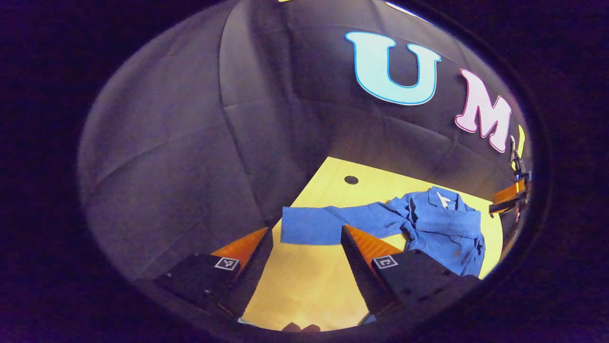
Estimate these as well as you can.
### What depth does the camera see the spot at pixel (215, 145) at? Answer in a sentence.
The range from the camera to the spot at pixel (215, 145) is 49.7 cm.

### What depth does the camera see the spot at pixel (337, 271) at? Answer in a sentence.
The range from the camera to the spot at pixel (337, 271) is 27.5 cm.

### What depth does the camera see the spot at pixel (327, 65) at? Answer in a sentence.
The range from the camera to the spot at pixel (327, 65) is 39.7 cm.

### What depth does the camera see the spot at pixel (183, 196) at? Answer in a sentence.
The range from the camera to the spot at pixel (183, 196) is 42.6 cm.

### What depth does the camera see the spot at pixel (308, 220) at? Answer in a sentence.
The range from the camera to the spot at pixel (308, 220) is 41.6 cm.

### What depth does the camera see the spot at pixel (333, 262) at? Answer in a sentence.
The range from the camera to the spot at pixel (333, 262) is 29.7 cm.

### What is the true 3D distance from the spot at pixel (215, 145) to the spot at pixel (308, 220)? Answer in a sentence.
Measured point to point, the spot at pixel (215, 145) and the spot at pixel (308, 220) are 45.1 cm apart.

